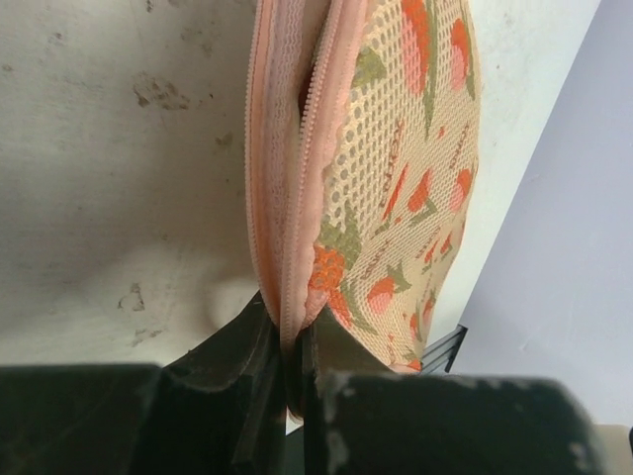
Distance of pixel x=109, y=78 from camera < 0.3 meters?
yes
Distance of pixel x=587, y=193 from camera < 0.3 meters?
no
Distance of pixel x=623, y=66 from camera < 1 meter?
yes
